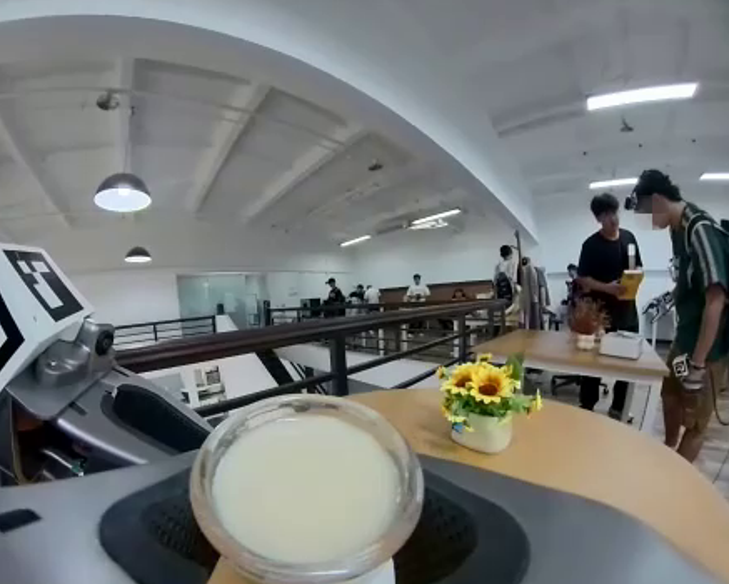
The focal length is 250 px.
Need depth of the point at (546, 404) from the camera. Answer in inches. 24.0
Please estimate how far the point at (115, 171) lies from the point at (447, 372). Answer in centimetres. 514.6
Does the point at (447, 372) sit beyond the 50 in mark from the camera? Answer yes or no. No
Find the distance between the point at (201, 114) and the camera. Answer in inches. 101.4
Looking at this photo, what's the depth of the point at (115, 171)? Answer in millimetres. 2748
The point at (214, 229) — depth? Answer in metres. 5.398
